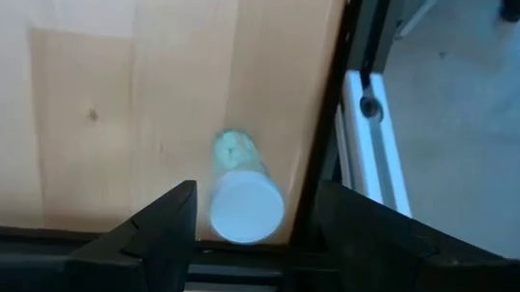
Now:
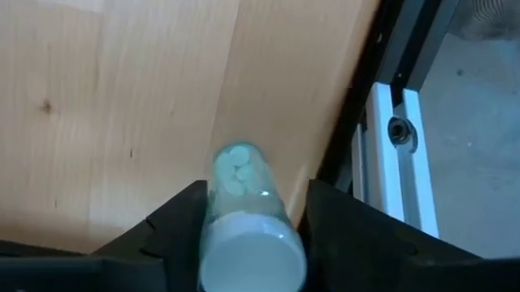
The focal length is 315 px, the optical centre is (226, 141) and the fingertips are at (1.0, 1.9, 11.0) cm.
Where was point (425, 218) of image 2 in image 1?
[394, 176]
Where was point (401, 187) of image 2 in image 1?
[374, 151]
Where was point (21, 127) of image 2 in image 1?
[73, 133]
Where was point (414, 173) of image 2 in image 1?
[383, 137]
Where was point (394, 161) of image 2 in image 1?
[367, 131]
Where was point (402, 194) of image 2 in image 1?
[375, 157]
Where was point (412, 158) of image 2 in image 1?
[380, 126]
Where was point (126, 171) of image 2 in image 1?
[157, 163]
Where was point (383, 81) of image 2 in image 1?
[354, 69]
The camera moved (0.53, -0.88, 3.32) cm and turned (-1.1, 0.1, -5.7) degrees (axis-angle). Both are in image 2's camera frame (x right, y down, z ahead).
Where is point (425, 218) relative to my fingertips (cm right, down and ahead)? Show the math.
Match in image 1: (394, 176)
Lens distortion: small
With the camera's turn undone = (394, 176) rotated by (1.1, -0.1, 5.7) degrees = (389, 186)
Disparity in x = 389 - 425 = -36 px
Pixels from centre = 389 - 226 = 163 px
Depth = (focal length * move right - pixels from centre * move ahead) / disparity = (315 * 0.53 - 163 * 3.32) / (-36) = (166.95 - 541.16) / (-36) = -374.21 / (-36) = 10.4 cm
Right of the camera = (x - centre x) * depth / focal length = (425 - 226) * 10.4 / 315 = 6.6 cm
Down from the camera = (y - centre y) * depth / focal length = (218 - 141) * 10.4 / 315 = 2.5 cm
From the fingertips = (right, down, depth) - fingertips = (6.6, 2.5, 10.4) - (1.0, 1.9, 11.0) = (5.6, 0.6, -0.6) cm
Between the fingers? no
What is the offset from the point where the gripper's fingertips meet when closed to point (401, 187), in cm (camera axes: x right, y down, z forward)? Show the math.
Match in image 1: (374, 151)
Lens distortion: small
With the camera's turn undone = (374, 151) rotated by (1.1, -0.1, 5.7) degrees = (372, 160)
Disparity in x = 372 - 401 = -29 px
Pixels from centre = 372 - 226 = 146 px
Depth = (focal length * move right - pixels from centre * move ahead) / disparity = (315 * 0.53 - 146 * 3.32) / (-29) = (166.95 - 484.72) / (-29) = -317.77 / (-29) = 11.0 cm
Right of the camera = (x - centre x) * depth / focal length = (401 - 226) * 11.0 / 315 = 6.1 cm
Down from the camera = (y - centre y) * depth / focal length = (187 - 141) * 11.0 / 315 = 1.6 cm
From the fingertips = (right, down, depth) - fingertips = (6.1, 1.6, 11.0) - (1.0, 1.9, 11.0) = (5.1, -0.3, 0.0) cm
Between the fingers? no
